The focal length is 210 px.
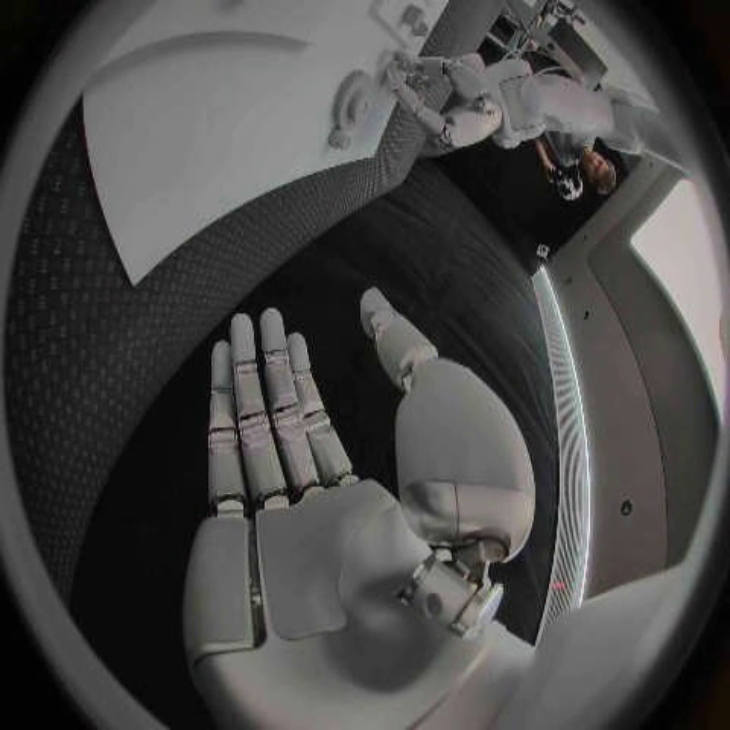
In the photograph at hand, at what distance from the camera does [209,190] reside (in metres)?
0.104

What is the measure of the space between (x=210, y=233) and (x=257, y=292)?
13.2 cm

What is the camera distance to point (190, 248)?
0.121 meters

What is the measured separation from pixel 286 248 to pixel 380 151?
9.68 inches

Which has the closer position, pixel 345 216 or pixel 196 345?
pixel 196 345

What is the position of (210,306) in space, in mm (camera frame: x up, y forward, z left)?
(50, 183, 162)

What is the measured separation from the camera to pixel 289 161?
0.158 m

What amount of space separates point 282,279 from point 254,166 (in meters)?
0.163

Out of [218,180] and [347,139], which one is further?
[347,139]

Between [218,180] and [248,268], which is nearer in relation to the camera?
[218,180]

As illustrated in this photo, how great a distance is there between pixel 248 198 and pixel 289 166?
2.07 inches

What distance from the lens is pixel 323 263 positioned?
32.8 cm

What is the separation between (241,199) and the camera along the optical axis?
13.8 cm

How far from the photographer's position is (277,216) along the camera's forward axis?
202 mm

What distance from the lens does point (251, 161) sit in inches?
4.77

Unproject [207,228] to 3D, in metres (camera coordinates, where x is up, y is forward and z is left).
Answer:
(0.088, 0.125, 0.124)

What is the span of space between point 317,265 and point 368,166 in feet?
0.617

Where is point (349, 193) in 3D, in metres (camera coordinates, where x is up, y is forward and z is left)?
(0.251, 0.328, 0.020)

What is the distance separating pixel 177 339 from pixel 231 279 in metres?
0.079

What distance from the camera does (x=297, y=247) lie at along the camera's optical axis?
0.950 ft

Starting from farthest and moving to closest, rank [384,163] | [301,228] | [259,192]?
[384,163] → [301,228] → [259,192]

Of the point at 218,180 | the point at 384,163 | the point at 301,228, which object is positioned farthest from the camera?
the point at 384,163

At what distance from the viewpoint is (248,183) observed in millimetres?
134
